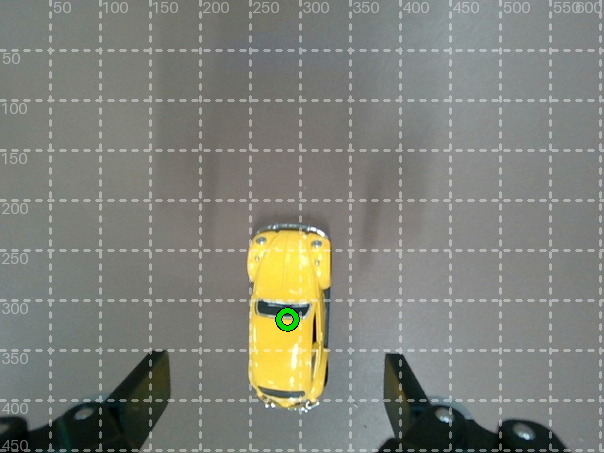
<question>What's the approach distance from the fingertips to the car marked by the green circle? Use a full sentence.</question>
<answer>In the gripper's forward direction, the gap from the tips to the car marked by the green circle measures 0.029 m.</answer>
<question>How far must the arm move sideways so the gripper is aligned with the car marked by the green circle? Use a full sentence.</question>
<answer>Taken left-right from the claw, the car marked by the green circle is located 0.002 m right.</answer>
